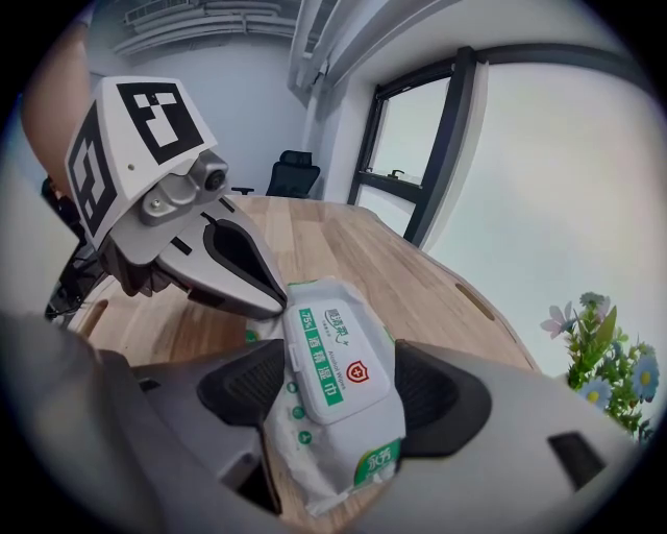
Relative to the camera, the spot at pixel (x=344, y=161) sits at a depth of 1306 millimetres.
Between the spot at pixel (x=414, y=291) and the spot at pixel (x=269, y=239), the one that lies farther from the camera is the spot at pixel (x=269, y=239).
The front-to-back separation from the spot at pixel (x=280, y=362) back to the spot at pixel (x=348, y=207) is 659 millimetres.
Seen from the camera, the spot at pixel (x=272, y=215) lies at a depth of 448 millimetres.
